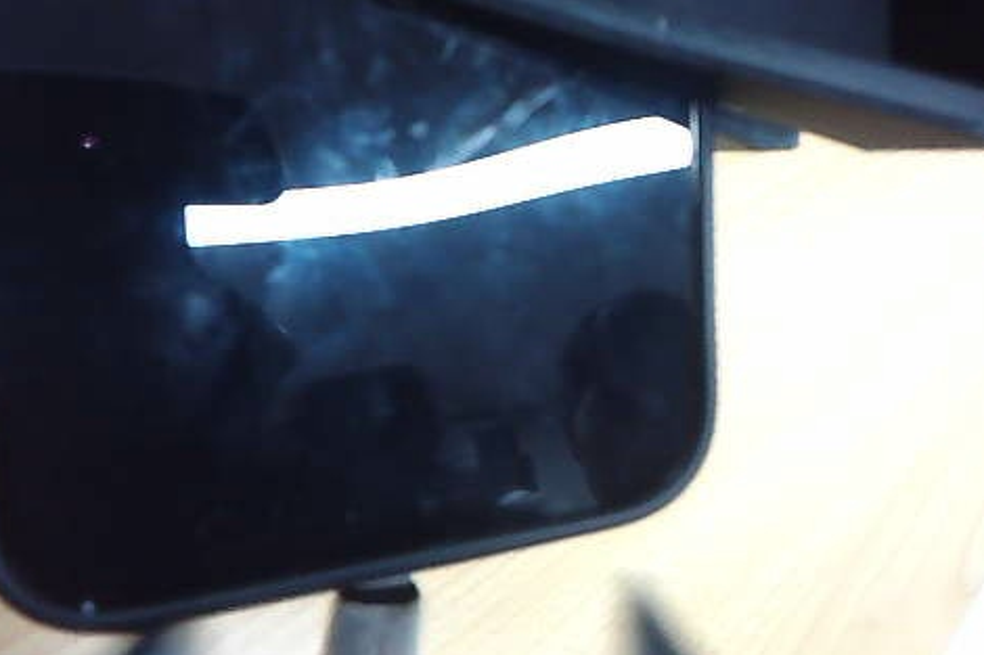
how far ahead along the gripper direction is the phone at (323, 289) 15 mm
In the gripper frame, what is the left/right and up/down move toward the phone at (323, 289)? 8 mm to the left and 29 mm up
